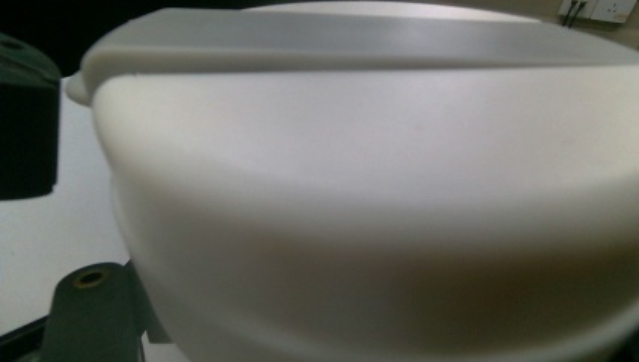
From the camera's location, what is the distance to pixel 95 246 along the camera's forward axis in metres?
0.165

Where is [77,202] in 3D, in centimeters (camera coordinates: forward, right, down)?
(19.0, -14.1, 1.3)

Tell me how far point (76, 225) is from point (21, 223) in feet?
0.094

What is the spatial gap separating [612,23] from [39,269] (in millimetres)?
1391

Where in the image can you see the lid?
(377, 187)

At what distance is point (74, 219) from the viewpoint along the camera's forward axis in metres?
0.179

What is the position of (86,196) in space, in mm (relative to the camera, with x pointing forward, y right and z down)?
(194, -138, 10)

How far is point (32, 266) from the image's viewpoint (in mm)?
154

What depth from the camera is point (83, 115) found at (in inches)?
10.88

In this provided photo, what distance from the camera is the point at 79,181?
205 millimetres

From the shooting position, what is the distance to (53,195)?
195 millimetres

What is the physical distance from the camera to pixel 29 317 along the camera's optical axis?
0.134 metres

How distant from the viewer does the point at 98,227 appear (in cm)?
17.5
